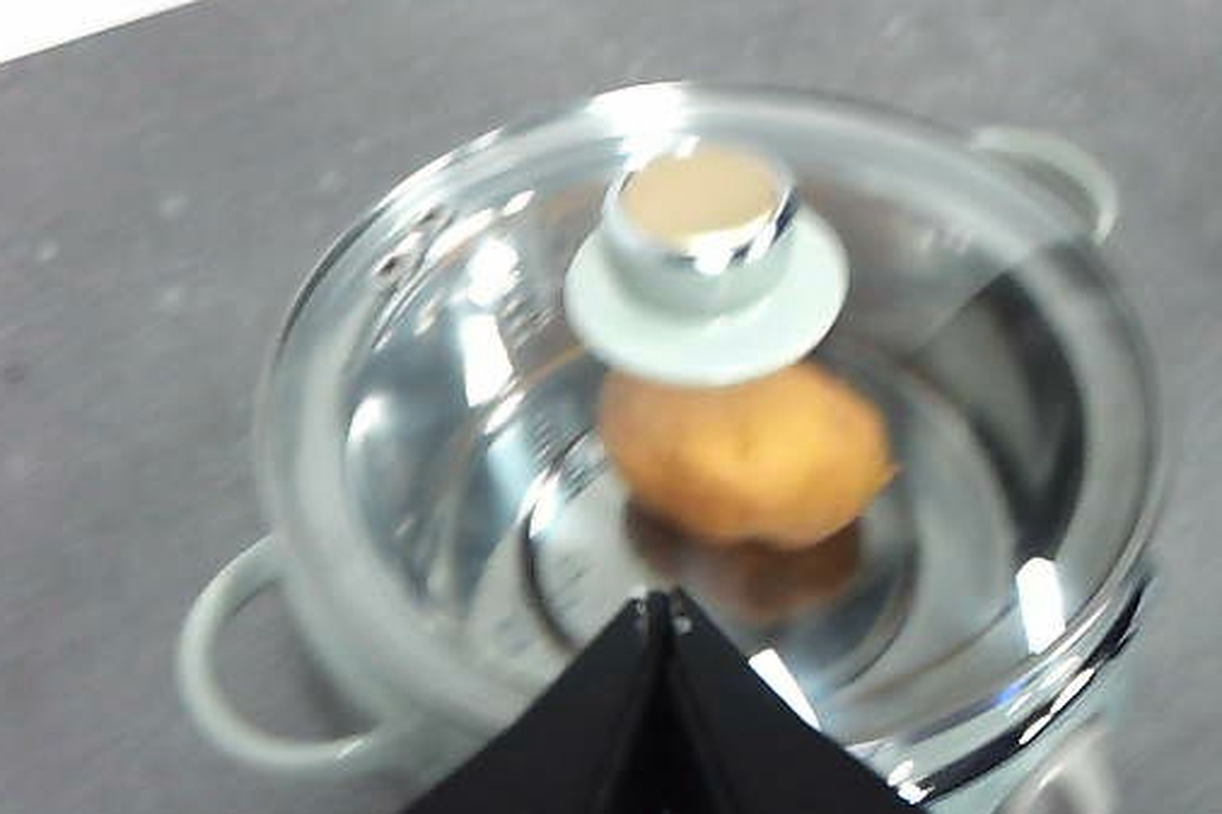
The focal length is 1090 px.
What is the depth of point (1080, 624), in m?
0.240
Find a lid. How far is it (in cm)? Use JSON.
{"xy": [703, 320], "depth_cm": 25.5}
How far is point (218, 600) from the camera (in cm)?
29.0
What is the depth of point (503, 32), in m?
0.656
